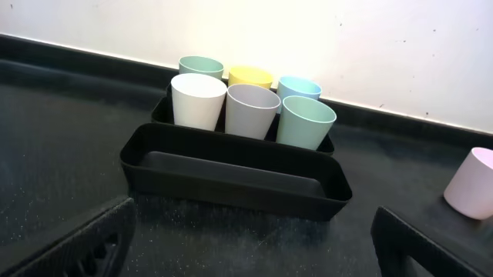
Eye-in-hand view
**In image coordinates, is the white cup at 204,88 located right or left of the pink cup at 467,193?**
left

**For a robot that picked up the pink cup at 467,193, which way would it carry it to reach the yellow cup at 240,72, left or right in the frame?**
left

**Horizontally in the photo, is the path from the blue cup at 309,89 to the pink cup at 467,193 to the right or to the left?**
right

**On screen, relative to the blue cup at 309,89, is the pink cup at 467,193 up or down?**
down

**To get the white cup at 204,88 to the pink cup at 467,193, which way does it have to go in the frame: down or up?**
down

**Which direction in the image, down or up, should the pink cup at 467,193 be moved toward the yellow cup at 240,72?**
up

